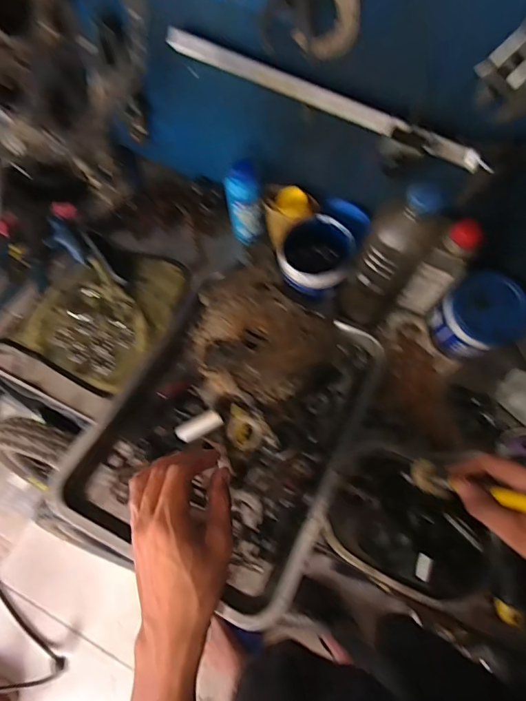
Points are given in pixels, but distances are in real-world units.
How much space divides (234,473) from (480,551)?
1.028ft

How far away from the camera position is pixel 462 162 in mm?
472

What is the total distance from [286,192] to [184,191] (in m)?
0.206

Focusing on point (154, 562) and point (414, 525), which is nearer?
point (154, 562)

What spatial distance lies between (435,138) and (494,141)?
0.058 m

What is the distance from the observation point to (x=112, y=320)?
25.94 inches

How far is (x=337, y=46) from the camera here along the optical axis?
1.474 feet

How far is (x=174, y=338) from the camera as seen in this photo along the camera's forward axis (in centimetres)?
61.2

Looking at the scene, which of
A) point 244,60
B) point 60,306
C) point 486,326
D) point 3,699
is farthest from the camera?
point 3,699

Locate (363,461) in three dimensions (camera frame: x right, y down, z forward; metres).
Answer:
(0.129, 0.143, 0.565)

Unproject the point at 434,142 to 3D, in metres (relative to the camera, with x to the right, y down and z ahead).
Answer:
(0.184, -0.224, 0.471)

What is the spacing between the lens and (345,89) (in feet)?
1.558

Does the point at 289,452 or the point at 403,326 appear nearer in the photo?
the point at 289,452

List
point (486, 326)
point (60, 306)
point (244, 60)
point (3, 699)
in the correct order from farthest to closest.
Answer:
point (3, 699)
point (60, 306)
point (486, 326)
point (244, 60)

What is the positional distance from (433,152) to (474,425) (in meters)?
0.361

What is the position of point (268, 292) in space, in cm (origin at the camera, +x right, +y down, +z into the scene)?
(0.9, -8.5, 63.7)

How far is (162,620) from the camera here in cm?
33.0

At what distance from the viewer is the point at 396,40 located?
0.421 m

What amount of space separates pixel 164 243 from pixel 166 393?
26.9 centimetres

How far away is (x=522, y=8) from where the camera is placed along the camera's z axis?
353mm

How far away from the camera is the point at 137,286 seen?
2.227ft

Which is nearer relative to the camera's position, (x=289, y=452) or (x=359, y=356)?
(x=289, y=452)

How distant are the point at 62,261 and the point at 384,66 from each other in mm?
533
